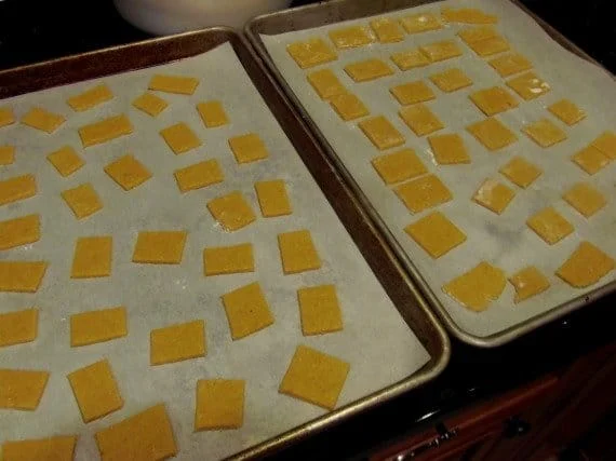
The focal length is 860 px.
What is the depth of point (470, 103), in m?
0.935
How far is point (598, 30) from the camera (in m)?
0.988
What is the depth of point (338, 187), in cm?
80.9
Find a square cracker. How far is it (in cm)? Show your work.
Location: (315, 377)
Endpoints: (286, 371), (344, 383)
Span in the image = sqrt((344 - 286)^2 + (383 - 371)^2) = 59 px
Actual span: about 4.9 cm
Distance = focal length * actual span / span in the image = 860 * 4.9 / 59 = 71.4 cm
